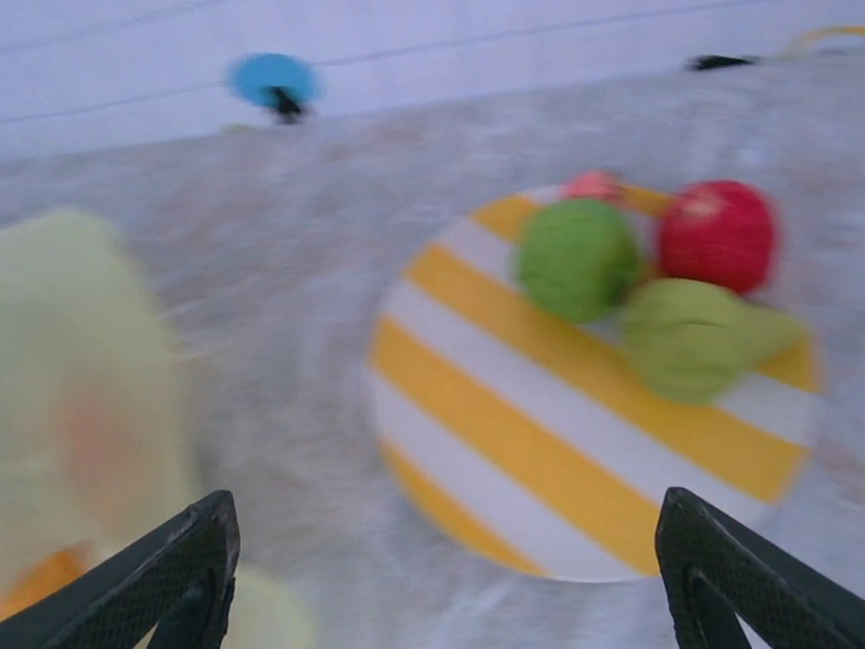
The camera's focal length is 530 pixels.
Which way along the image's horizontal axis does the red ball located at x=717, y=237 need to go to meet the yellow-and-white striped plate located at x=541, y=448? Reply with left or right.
Left.
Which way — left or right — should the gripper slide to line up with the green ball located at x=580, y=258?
Right.
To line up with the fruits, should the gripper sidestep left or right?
Right.
